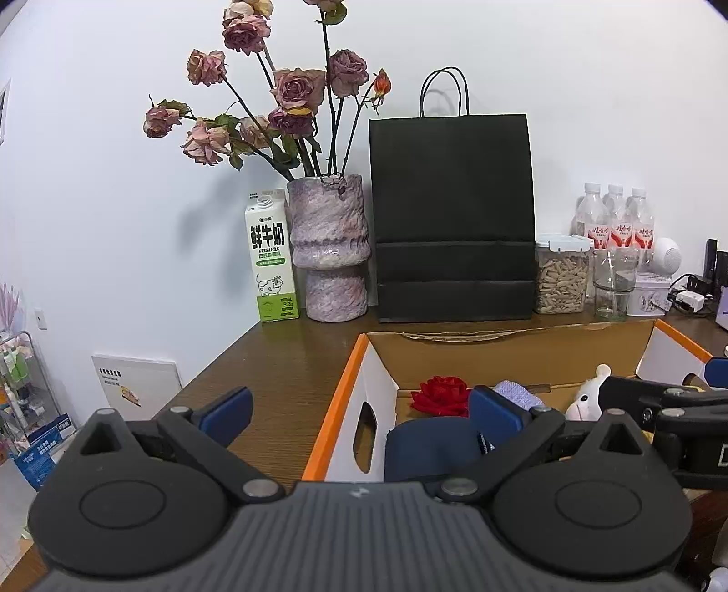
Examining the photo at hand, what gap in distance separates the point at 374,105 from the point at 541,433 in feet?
1.357

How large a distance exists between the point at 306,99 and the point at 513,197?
33.6 centimetres

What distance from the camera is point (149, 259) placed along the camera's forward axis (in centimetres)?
74.9

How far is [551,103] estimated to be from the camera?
19.66 inches

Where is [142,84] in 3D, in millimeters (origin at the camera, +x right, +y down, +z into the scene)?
(-571, -573, 605)

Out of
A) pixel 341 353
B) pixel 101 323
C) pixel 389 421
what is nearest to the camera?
pixel 389 421

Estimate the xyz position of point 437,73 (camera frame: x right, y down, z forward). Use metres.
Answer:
(0.140, -0.429, 0.514)

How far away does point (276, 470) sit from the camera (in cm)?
25.1

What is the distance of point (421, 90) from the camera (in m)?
0.523

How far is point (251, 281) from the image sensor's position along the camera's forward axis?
714 mm

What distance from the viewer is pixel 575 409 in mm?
235

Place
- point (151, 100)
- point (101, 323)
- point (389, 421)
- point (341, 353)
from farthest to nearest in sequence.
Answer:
point (101, 323), point (151, 100), point (341, 353), point (389, 421)

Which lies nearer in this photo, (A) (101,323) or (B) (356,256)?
(B) (356,256)

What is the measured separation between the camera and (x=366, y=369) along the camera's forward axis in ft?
0.942

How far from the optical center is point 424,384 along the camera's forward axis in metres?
0.304

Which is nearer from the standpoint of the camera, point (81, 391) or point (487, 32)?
point (487, 32)

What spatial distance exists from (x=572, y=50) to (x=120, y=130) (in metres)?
1.102

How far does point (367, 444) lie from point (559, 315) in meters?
0.451

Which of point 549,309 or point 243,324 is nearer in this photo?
point 549,309

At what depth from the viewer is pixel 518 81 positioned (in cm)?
49.9

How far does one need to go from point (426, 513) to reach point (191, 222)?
2.609ft

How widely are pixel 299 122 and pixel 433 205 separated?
236 millimetres

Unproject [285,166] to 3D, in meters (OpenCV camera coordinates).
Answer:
(-0.122, -0.220, 0.506)
